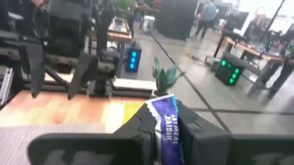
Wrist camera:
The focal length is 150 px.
Q: Looking at this photo, what's the depth of the silver bar at x=161, y=149? I need it in m.
A: Around 0.07 m.
Q: What's the z-distance of the spot at pixel x=263, y=72 from the camera? I need it in m.
A: About 2.84 m from the camera.
Q: What is the distance between the camera and the spot at pixel x=114, y=97? I need it in m.
A: 0.77 m from the camera.
Q: Depth of the spot at pixel x=278, y=131 from the viewer? I need it in m.
A: Around 2.20 m.
Q: Looking at this photo, would you say the spot at pixel x=179, y=14 is nearer to the camera than the spot at pixel x=47, y=11? True or false?
A: false
